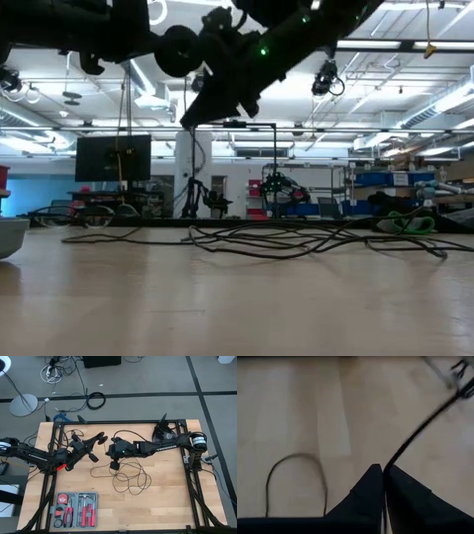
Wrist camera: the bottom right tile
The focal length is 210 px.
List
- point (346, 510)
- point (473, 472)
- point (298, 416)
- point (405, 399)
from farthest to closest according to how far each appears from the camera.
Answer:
point (405, 399), point (298, 416), point (473, 472), point (346, 510)

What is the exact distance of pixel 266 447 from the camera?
0.29 m

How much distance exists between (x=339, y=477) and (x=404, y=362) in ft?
0.92

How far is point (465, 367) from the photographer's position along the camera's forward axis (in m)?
0.38

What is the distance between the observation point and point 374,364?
0.41 m

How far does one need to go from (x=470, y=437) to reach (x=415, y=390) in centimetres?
12.3

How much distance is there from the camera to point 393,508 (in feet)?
0.28

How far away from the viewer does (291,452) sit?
28.9cm

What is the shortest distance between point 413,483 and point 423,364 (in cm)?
40.0

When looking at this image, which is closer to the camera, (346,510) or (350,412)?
(346,510)

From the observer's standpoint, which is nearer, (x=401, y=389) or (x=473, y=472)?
(x=473, y=472)

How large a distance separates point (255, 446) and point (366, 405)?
177mm

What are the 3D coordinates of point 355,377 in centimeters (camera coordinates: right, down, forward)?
(0.0, -12.1, 38.2)

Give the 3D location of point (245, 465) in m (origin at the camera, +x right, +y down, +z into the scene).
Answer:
(-0.139, 0.026, 0.274)

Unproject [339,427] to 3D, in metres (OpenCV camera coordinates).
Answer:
(-0.024, -0.027, 0.318)

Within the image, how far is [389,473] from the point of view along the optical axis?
3.70 inches

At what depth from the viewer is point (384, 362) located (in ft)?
1.35

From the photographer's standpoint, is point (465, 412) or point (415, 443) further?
point (465, 412)

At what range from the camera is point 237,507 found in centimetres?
24.5

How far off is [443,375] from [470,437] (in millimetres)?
146

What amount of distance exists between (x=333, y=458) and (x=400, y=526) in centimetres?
21.6

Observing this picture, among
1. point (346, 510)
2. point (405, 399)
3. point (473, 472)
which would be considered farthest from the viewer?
point (405, 399)

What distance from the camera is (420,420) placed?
1.109 feet
